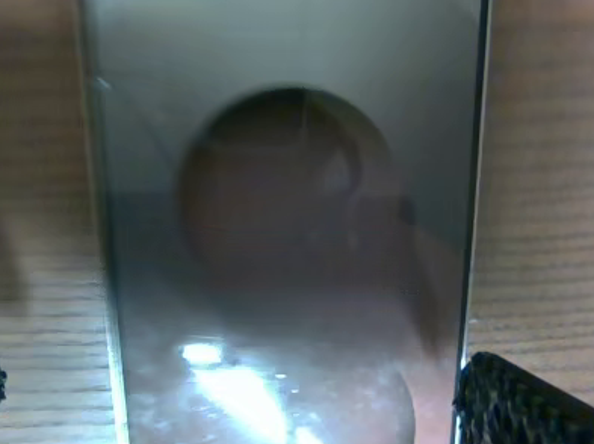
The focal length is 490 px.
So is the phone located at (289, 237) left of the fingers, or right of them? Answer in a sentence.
Horizontally, the phone located at (289, 237) is offset from the gripper to the right.

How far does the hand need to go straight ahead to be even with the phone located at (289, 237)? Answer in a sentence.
Depth-wise, along the approach, the phone located at (289, 237) lies in front of the fingers by 1.0 in.

